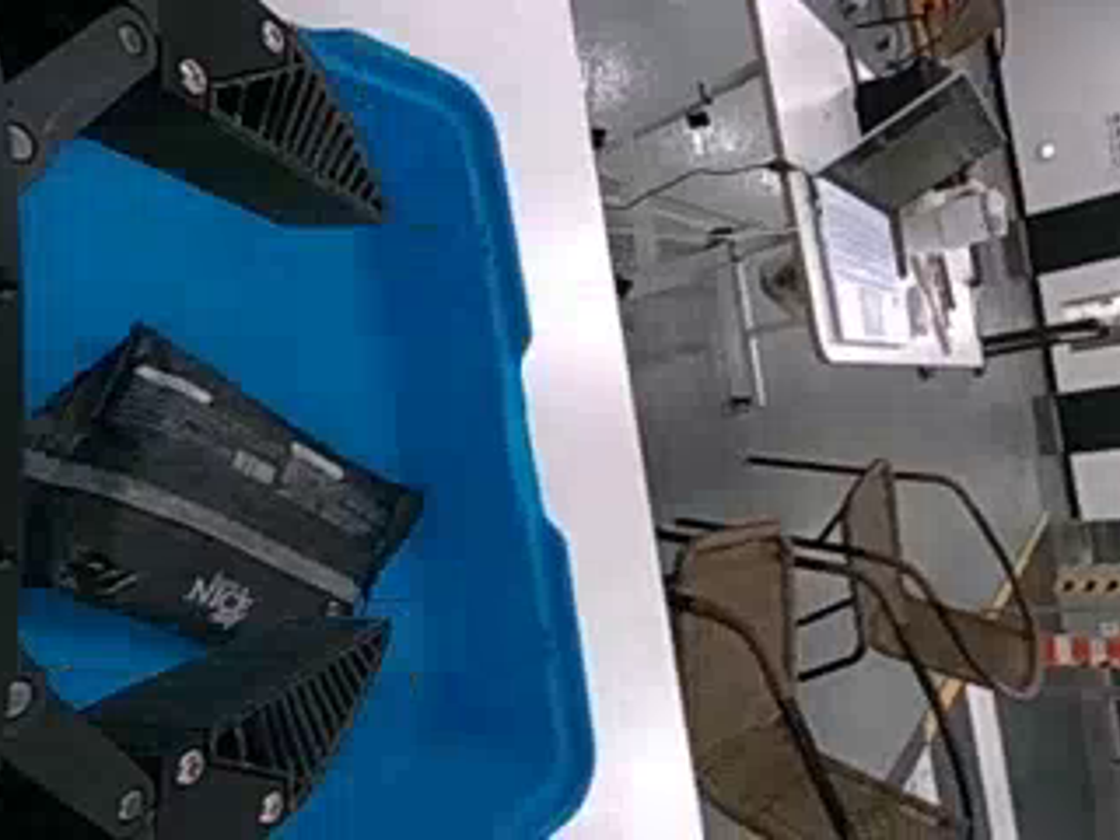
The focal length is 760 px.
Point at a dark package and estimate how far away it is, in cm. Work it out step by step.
Pixel: (211, 526)
Edges: (135, 613), (262, 407)
Size in the image = sqrt((262 - 135)**2 + (613 - 407)**2) = 242 px
True size ~ 7.8 cm
Depth = focal length * true size / size in the image = 760 * 7.8 / 242 = 24.5 cm
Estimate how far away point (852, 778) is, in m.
1.28
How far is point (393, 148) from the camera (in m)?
0.34
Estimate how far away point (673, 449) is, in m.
1.97
